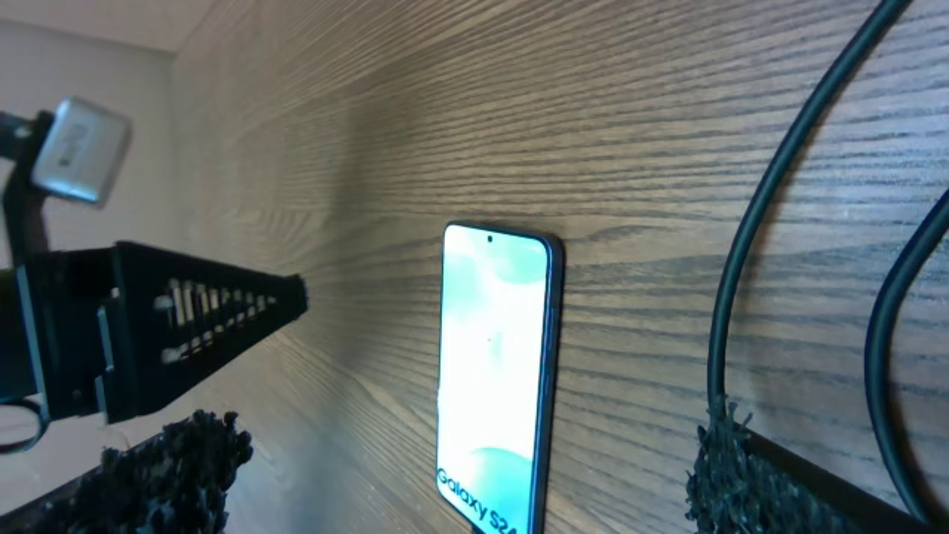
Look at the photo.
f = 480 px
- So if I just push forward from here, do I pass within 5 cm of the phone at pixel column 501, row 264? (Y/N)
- Y
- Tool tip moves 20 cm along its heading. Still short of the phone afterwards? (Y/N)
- N
